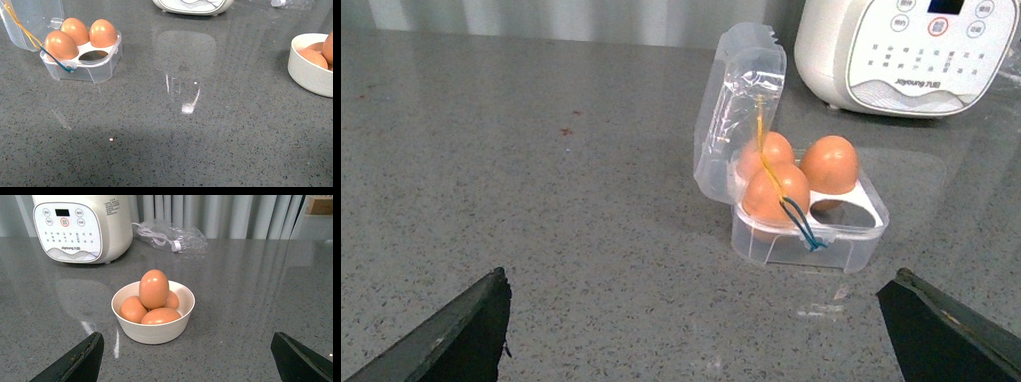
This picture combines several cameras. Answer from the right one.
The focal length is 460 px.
How far forward of the tool tip is the box at column 814, row 239, along the tool axis?
(A) 144 millimeters
(B) 311 millimeters
A
Side of the box at column 814, row 239 with respect to the end effector: left or right?
(A) left
(B) right
B
